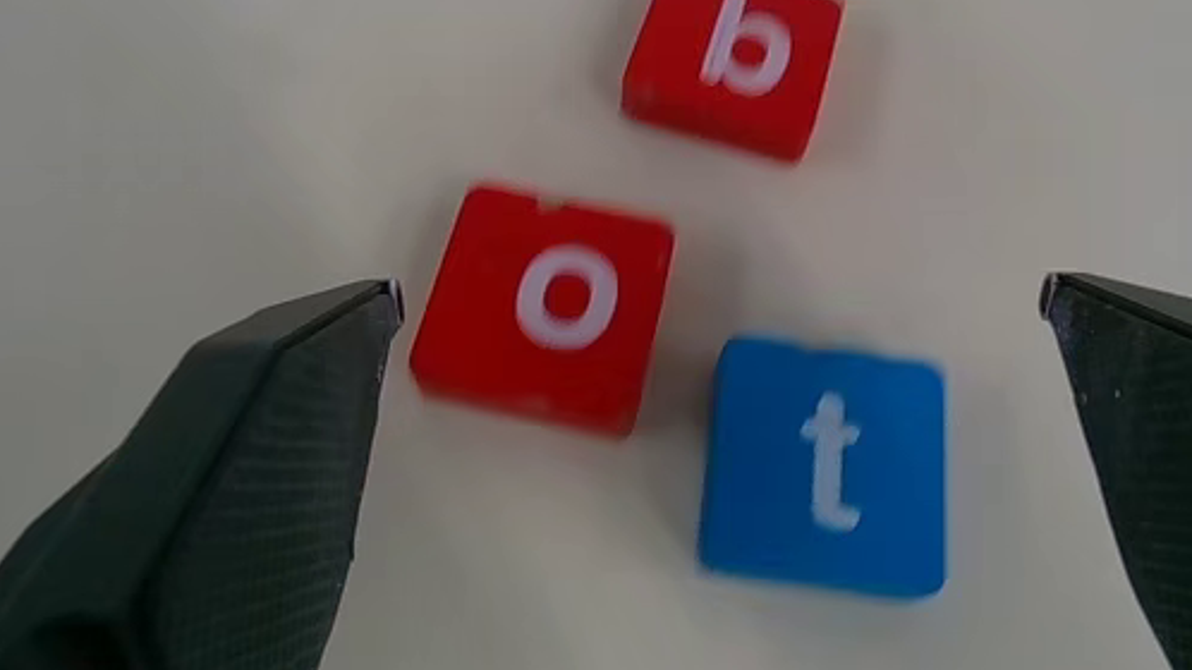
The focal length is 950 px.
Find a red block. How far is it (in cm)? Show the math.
Pixel: (542, 312)
Endpoints: (437, 282), (654, 332)
Apparent size = √((654 − 437)² + (332 − 282)²) = 223 px
True size ≈ 3.1 cm
Distance = focal length × true size / apparent size = 950 × 3.1 / 223 = 13.2 cm
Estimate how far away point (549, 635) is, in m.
0.127
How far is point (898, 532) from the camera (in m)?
0.124
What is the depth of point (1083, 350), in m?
0.097
